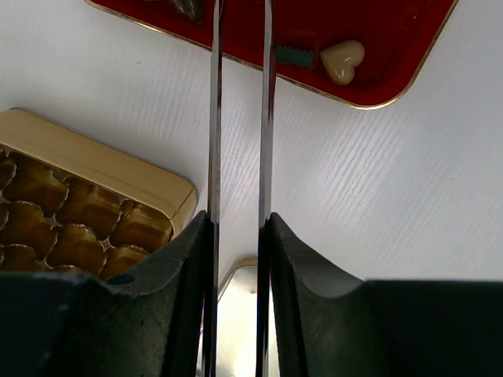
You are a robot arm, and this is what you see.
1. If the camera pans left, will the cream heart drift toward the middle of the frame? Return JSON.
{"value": "no"}
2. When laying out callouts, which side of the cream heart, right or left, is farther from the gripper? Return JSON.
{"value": "right"}
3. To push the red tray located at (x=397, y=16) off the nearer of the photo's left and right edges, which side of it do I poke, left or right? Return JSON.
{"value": "left"}
